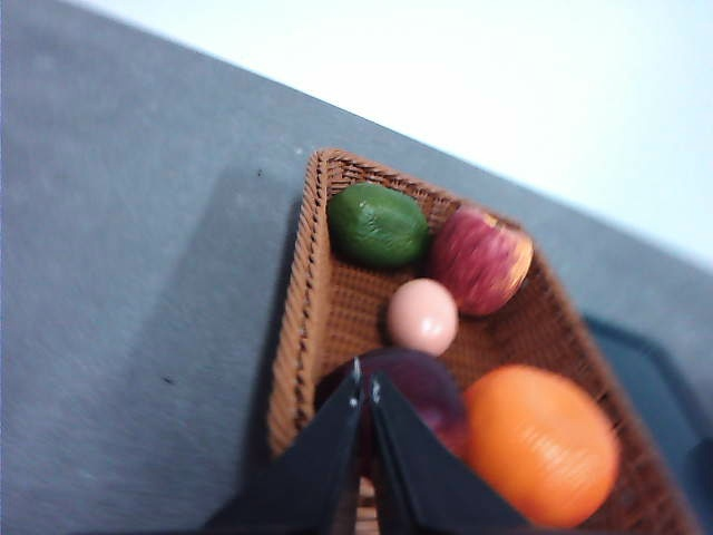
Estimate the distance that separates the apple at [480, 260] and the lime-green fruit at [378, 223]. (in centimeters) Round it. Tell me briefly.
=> They're about 7 cm apart.
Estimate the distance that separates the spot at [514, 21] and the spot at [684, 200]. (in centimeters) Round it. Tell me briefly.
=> They're about 41 cm apart.
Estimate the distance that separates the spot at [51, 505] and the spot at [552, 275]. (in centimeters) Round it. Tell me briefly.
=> They're about 32 cm apart.
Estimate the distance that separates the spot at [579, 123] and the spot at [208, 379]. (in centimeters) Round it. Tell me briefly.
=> They're about 67 cm apart.
